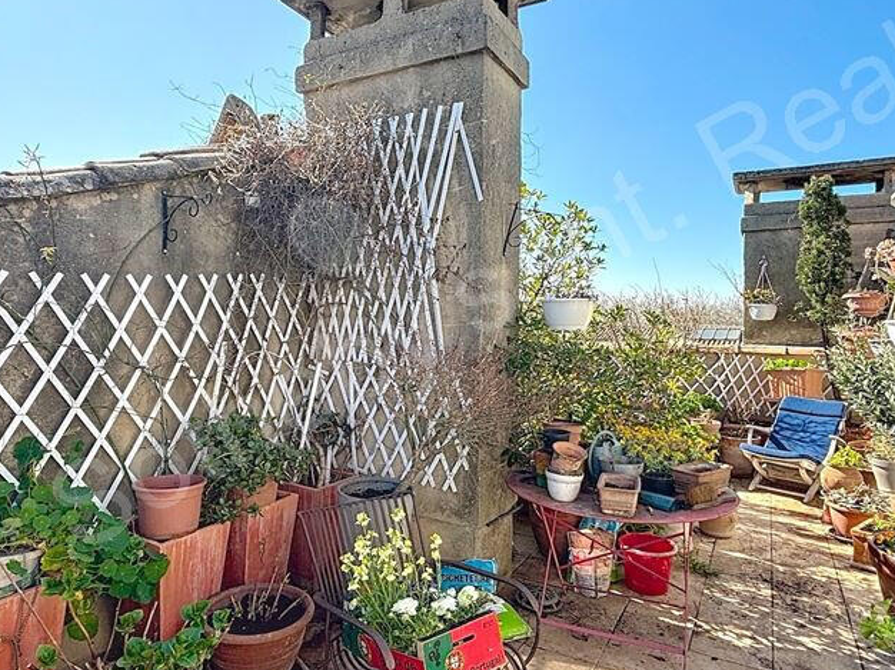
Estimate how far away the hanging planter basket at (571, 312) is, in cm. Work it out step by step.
Opposite edges: (543, 314), (592, 314)
True size ~ 28.7 cm
Apparent size = 592 - 543 = 49 px
Focal length ~ 570 px
Distance = focal length * true size / apparent size = 570 * 28.7 / 49 = 333.9 cm
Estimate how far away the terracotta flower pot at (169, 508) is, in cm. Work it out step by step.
Opposite edges: (132, 488), (204, 488)
True size ~ 31.2 cm
Apparent size = 204 - 132 = 72 px
Distance = focal length * true size / apparent size = 570 * 31.2 / 72 = 247.0 cm
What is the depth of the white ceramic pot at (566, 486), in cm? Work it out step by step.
Opposite edges: (545, 478), (583, 478)
True size ~ 19.0 cm
Apparent size = 583 - 545 = 38 px
Distance = focal length * true size / apparent size = 570 * 19.0 / 38 = 285.0 cm
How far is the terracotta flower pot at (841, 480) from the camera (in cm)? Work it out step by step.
Opposite edges: (820, 480), (863, 476)
True size ~ 36.6 cm
Apparent size = sqrt((863 - 820)**2 + (480 - 476)**2) = 43 px
Distance = focal length * true size / apparent size = 570 * 36.6 / 43 = 485.2 cm
